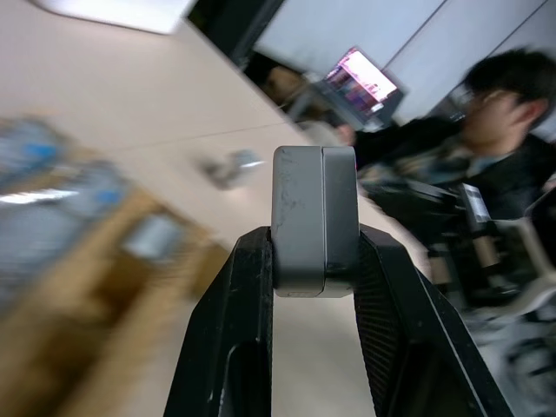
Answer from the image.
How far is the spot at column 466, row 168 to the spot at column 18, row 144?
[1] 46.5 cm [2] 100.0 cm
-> 2
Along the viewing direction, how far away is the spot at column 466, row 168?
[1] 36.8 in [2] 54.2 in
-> 1
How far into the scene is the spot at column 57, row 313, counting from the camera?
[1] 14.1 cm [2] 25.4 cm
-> 1
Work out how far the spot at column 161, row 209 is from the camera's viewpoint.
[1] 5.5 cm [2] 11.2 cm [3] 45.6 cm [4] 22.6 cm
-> 4
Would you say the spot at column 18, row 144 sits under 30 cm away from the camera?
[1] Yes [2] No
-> 1
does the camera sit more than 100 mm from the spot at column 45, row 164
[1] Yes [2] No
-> 1
